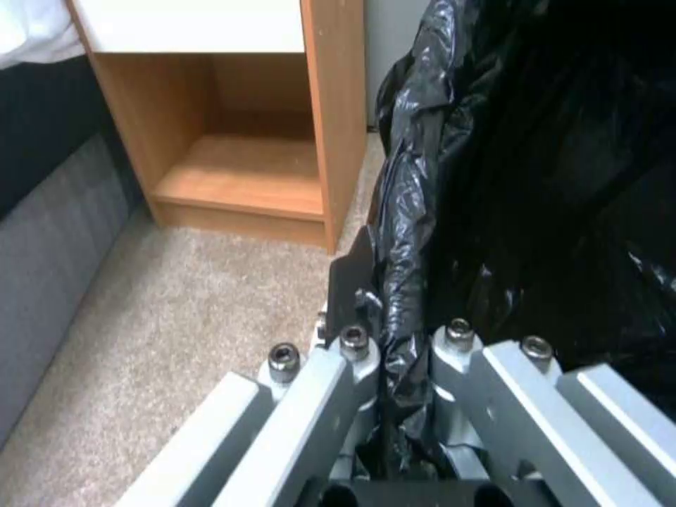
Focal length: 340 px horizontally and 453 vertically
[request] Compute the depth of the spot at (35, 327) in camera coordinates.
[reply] Roughly 495mm
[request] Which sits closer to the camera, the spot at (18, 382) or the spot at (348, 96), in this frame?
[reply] The spot at (18, 382)
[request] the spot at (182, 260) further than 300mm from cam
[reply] Yes
